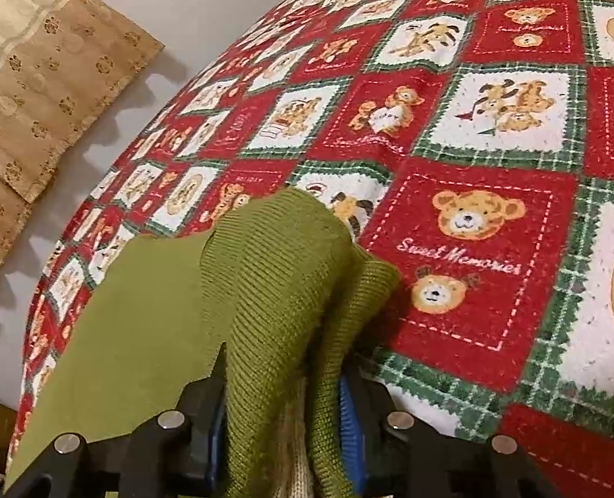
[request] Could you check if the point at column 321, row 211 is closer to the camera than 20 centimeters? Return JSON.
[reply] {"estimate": true}
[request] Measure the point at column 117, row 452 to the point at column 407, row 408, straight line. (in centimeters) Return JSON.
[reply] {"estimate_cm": 8.8}
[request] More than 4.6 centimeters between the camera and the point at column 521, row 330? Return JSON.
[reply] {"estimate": true}
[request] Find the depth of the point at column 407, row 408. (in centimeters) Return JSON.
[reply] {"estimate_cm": 10.4}
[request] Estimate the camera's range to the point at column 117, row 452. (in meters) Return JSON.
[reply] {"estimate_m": 0.061}
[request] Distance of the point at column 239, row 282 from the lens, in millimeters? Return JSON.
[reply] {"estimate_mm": 99}
